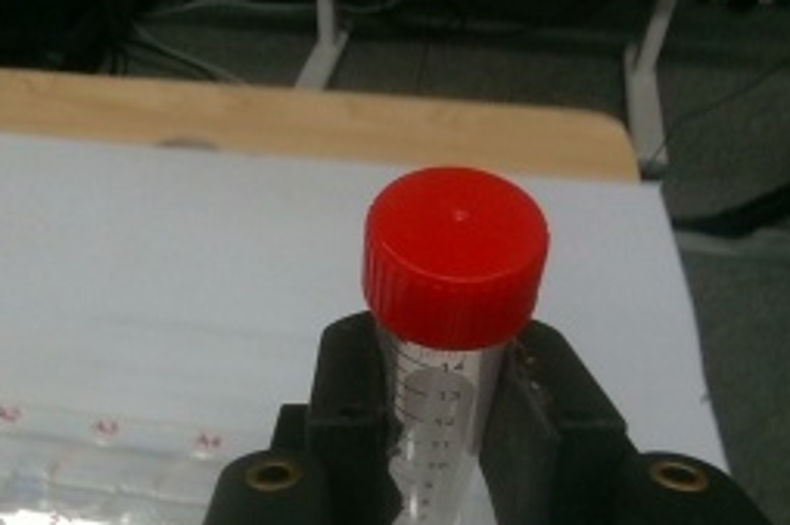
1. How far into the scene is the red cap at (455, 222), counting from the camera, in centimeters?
7.3
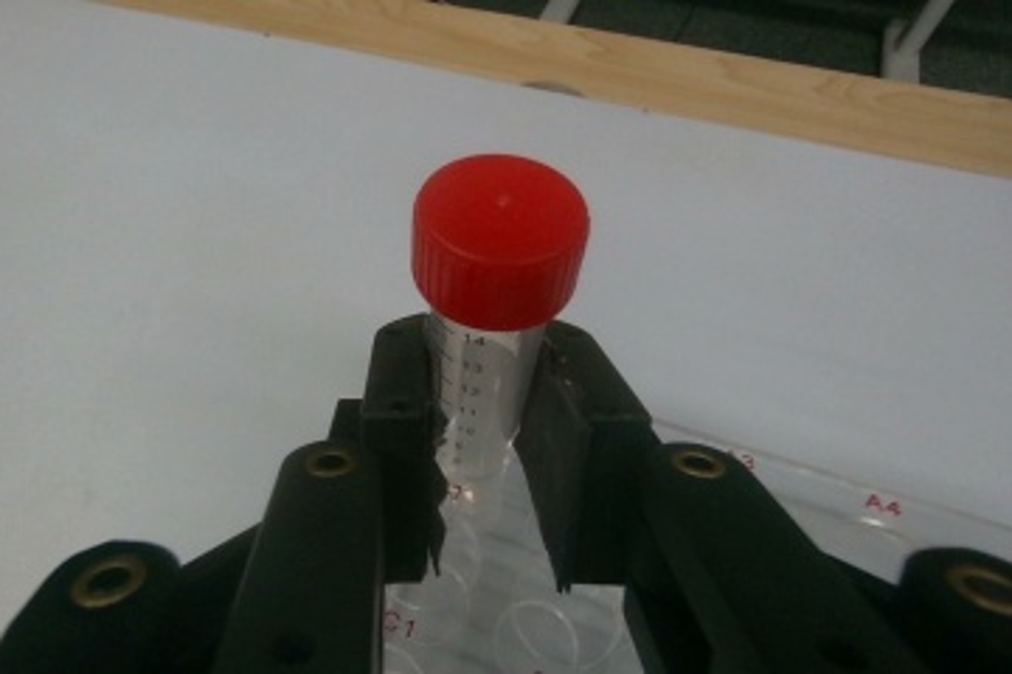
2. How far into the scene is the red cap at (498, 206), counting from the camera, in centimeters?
6.6
